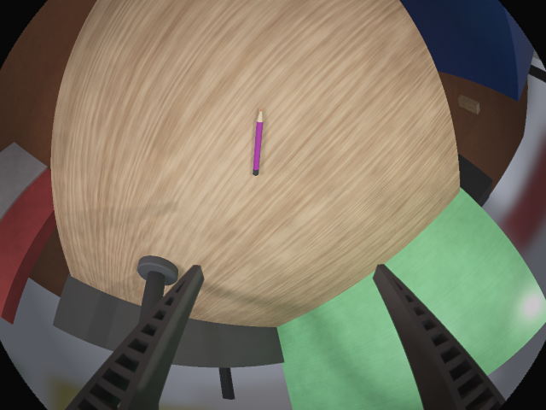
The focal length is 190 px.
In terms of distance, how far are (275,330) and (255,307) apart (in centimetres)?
33.0

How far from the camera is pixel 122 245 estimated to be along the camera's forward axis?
0.28m

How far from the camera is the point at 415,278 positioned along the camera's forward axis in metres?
0.42

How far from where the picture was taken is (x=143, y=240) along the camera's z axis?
27.7 cm

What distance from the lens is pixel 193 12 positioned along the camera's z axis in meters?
0.10

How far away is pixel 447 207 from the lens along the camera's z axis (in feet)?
1.36

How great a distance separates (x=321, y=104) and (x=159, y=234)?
0.31 m

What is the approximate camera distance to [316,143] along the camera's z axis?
9.02 inches

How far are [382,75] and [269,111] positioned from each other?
16.1cm

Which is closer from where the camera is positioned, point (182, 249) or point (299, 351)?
point (182, 249)

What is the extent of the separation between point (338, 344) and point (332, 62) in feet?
2.44

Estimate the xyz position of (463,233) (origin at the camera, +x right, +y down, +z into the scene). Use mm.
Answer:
(551, 83, 344)

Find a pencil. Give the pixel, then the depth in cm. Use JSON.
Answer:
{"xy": [258, 143], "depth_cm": 20.9}

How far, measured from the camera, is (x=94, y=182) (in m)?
0.19

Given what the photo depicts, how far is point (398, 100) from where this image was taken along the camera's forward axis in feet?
0.66

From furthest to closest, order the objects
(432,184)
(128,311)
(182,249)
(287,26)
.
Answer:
(128,311)
(432,184)
(182,249)
(287,26)

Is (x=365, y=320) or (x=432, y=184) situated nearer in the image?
(x=432, y=184)

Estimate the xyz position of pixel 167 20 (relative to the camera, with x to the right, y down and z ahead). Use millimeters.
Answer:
(-106, -185, 102)
